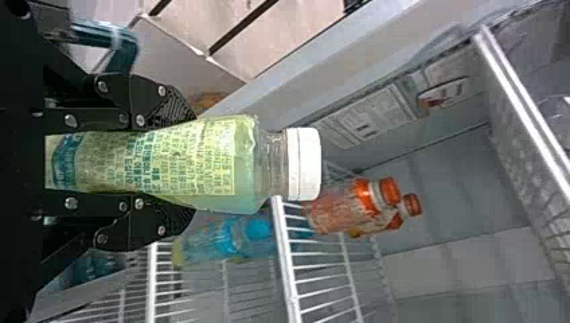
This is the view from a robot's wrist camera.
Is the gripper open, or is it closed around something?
The gripper is closed around an object.

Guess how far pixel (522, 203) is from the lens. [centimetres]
50.3 centimetres.

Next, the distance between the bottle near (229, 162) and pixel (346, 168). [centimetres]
52.5 centimetres.

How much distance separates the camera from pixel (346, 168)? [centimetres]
63.8 centimetres.

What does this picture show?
A black gripper holds a pale green drink bottle with a white cap above a white-walled container with wire baskets, where orange and blue bottles lie.

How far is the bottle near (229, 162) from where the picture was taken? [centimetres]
13.7 centimetres.

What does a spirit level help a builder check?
It helps check whether a surface is perfectly horizontal or vertical.

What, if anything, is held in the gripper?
A pale green drink bottle with a white cap

